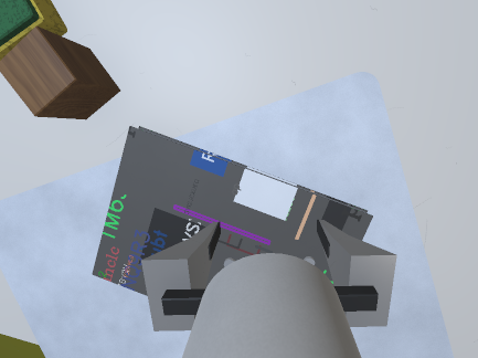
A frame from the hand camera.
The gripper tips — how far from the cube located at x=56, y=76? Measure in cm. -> It measures 17.7cm.
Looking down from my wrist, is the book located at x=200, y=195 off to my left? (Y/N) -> Y
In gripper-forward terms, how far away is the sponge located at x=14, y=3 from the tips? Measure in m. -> About 0.030m, forward only.
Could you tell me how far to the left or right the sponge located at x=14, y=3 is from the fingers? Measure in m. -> I'd say 0.179m left.
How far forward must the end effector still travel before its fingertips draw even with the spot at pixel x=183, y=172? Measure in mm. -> Looks like 24mm.
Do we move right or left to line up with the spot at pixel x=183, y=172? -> Left for the spot at pixel x=183, y=172.
